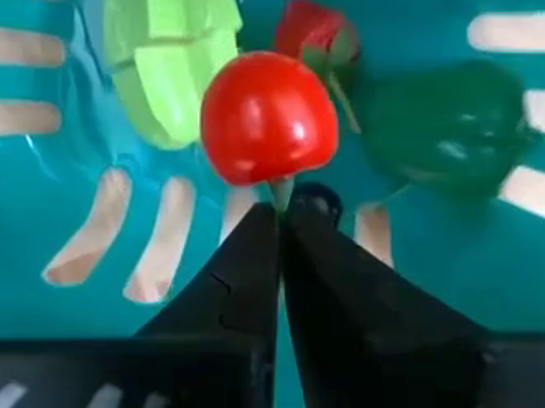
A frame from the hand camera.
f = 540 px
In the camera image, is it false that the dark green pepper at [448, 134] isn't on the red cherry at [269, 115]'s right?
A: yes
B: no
A

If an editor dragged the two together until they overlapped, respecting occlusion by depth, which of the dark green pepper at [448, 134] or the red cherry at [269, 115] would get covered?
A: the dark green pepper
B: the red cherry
A

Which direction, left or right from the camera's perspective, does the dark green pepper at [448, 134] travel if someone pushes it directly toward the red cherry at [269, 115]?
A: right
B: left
B

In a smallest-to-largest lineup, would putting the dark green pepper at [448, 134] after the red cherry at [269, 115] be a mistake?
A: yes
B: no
B

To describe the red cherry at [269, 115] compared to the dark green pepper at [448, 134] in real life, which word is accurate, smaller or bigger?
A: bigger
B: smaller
B

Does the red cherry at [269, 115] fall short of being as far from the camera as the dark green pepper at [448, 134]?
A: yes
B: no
A

